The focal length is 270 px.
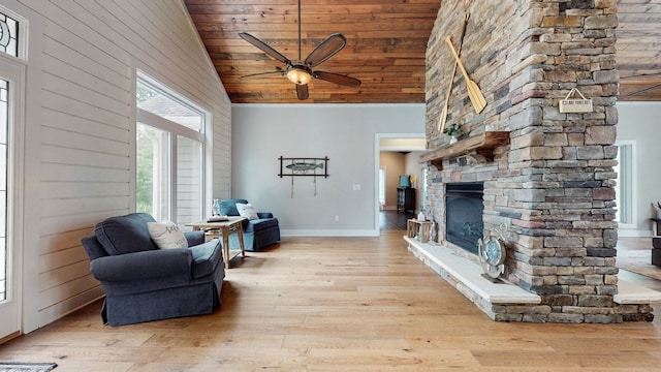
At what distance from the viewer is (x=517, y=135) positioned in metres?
2.47

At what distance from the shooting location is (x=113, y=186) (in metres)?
2.96

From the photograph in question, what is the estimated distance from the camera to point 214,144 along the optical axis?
215 inches

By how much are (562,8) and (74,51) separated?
14.3 feet

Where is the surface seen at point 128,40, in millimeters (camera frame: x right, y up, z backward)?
(-2363, 1698, -3172)

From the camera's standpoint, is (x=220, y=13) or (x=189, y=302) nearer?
(x=189, y=302)

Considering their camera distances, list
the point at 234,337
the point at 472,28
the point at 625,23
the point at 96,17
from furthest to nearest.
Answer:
the point at 625,23 > the point at 472,28 > the point at 96,17 > the point at 234,337

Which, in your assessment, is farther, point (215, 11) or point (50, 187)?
point (215, 11)

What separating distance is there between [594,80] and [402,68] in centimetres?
353

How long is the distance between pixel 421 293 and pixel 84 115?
3.84m

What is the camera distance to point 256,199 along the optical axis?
20.7 ft

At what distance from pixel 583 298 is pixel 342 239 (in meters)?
4.06

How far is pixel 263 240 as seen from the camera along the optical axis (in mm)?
4961

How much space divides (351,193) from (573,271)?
4.34 meters

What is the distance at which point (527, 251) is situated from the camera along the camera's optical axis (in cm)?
235

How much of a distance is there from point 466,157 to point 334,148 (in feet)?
11.1

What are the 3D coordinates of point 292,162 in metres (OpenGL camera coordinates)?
(-0.88, 0.54, -6.30)

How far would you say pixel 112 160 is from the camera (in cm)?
294

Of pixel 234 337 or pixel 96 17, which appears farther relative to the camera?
pixel 96 17

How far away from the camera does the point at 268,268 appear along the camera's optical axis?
384cm

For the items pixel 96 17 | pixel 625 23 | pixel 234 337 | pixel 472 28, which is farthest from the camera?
pixel 625 23

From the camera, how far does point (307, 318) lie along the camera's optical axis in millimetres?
2389

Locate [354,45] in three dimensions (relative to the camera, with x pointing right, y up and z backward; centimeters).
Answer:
(45, 258, -500)
